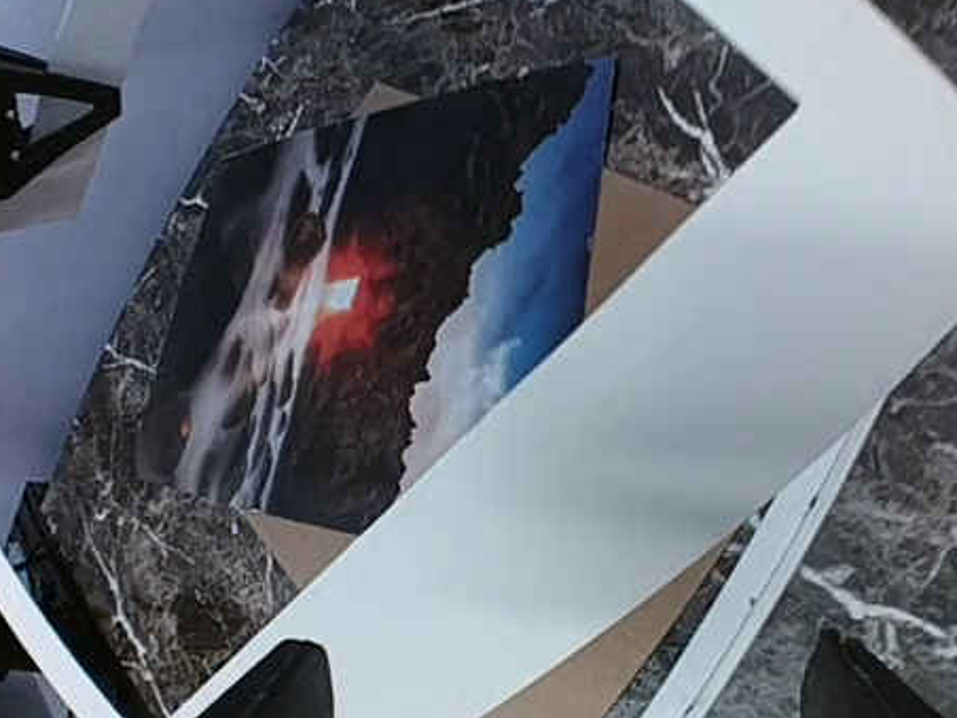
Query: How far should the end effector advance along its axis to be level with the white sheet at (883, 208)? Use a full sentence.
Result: The white sheet at (883, 208) lies ahead of the gripper tips, along the gripper axis, by 4.3 cm.
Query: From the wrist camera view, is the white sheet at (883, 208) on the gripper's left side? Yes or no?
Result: No.
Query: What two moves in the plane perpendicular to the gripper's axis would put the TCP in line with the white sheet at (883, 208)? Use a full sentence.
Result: To line the gripper up with the white sheet at (883, 208) in its own frame, it should move 5.1 cm to the right and 5.6 cm up.
